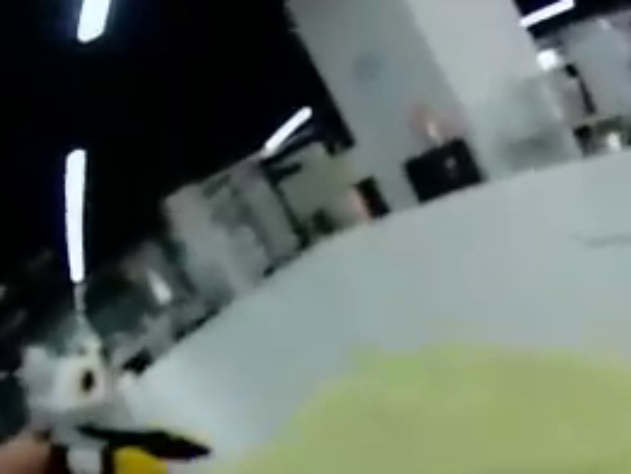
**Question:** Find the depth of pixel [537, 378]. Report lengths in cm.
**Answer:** 31.1 centimeters

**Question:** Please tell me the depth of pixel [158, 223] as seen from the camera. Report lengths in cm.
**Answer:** 595.7 centimeters

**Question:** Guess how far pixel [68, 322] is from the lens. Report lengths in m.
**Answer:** 5.360 meters

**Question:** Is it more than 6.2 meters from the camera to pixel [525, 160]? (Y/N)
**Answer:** N

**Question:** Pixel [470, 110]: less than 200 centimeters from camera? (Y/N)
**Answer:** N

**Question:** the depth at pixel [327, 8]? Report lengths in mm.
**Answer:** 3359 millimeters

